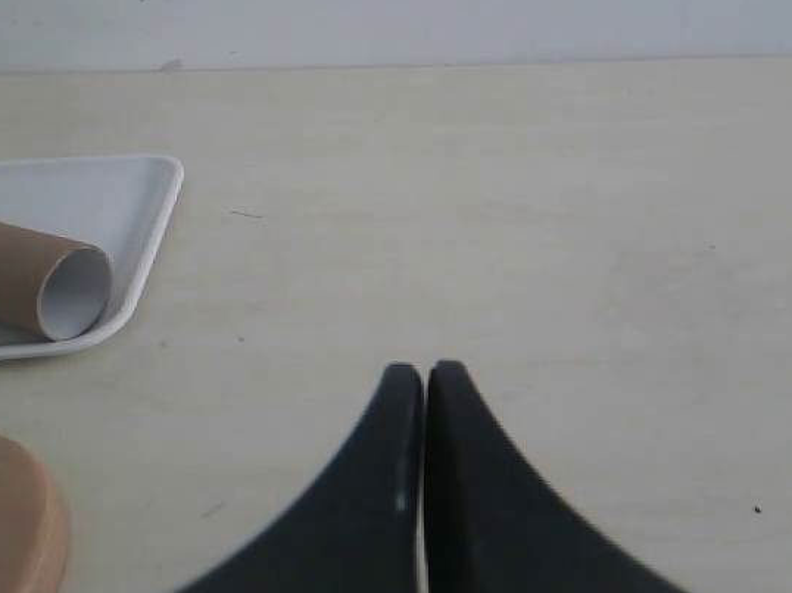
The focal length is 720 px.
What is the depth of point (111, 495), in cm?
30.7
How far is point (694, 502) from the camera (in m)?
0.30
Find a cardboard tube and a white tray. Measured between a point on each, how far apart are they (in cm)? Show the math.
Cardboard tube: at (36, 281), depth ~ 35.6 cm
White tray: at (106, 200), depth ~ 48.8 cm
Gap in the image plane ~ 5.0 cm
Depth gap = 48.8 - 35.6 = 13.2 cm
Straight-line distance = sqrt(gap in the image plane**2 + depth gap**2) = sqrt(5.0**2 + 13.2**2) = 14.1 cm
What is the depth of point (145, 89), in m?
0.64
